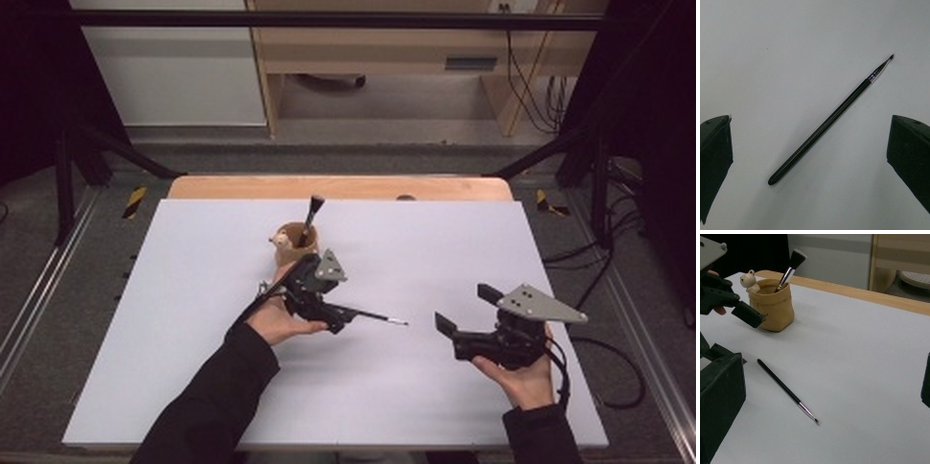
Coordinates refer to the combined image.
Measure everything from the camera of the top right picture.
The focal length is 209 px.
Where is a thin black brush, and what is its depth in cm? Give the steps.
Pixel: (831, 117)
Opposite edges: (769, 184), (893, 56)
Apparent span = √((893 − 769)² + (184 − 56)²) = 178 px
True span ≈ 14.6 cm
Distance from the camera = focal length × true span ÷ apparent span = 209 × 14.6 ÷ 178 = 17.1 cm
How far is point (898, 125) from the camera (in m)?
0.09
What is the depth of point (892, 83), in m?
0.17
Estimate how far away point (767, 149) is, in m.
0.16
